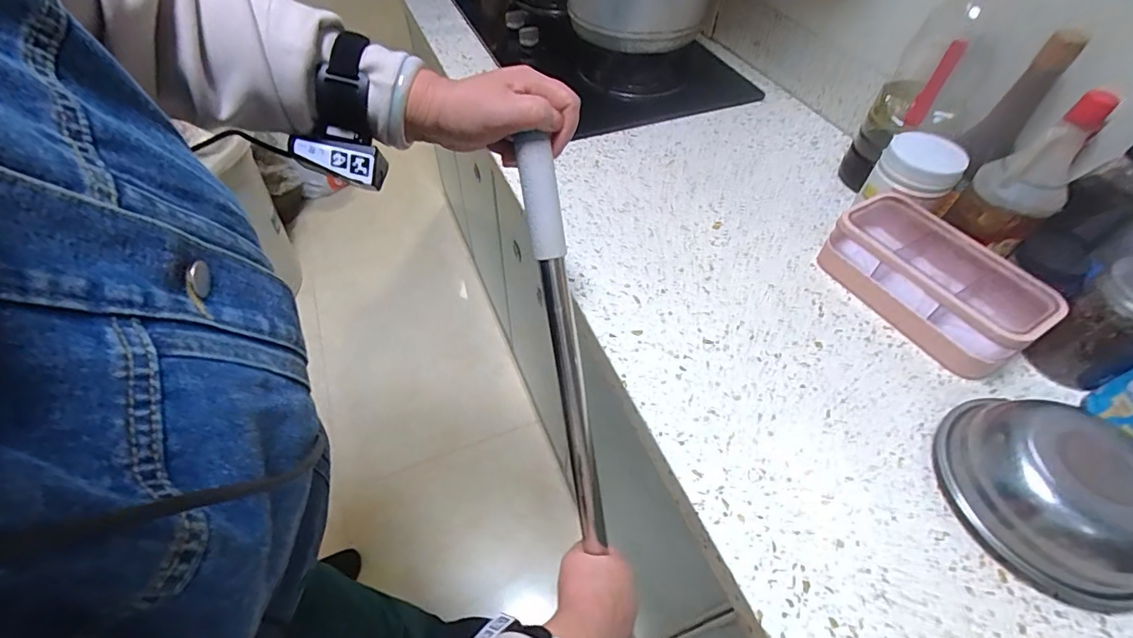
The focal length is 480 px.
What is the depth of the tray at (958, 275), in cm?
56.0
